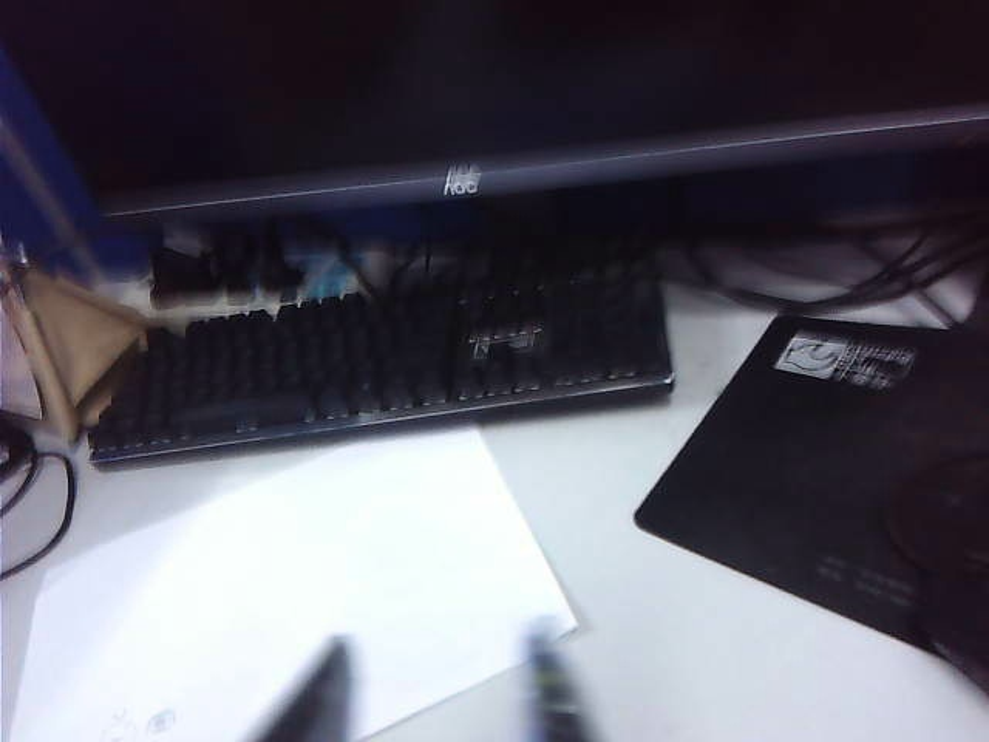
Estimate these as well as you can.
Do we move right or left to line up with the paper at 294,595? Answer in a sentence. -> Aligning the TCP with the paper at 294,595 requires a shift to the left.
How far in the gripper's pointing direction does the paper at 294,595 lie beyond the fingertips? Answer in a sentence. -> In the pointing direction, the distance still to close between the jaws and the paper at 294,595 is 21.3 cm.
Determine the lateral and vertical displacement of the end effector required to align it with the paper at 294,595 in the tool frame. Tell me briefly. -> Go 11.6 cm to the left and 24.2 cm down.
